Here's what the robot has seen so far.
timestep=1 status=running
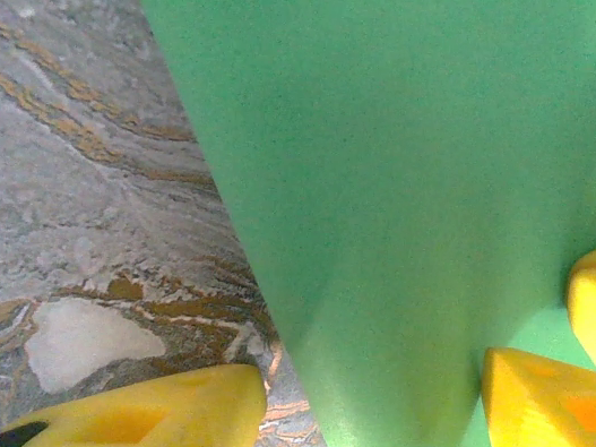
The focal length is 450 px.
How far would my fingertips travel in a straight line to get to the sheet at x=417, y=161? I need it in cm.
5 cm
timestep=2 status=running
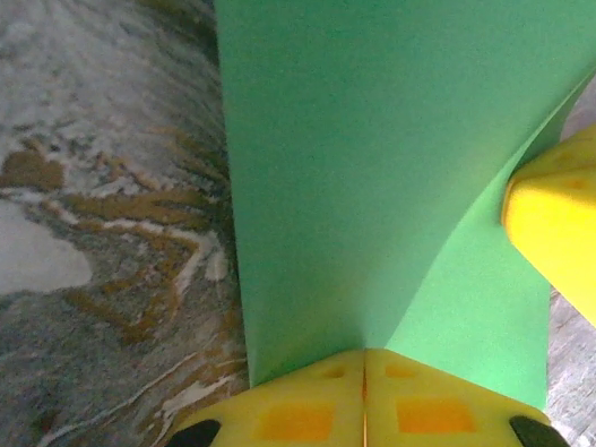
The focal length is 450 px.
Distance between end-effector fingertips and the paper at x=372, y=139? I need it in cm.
5 cm
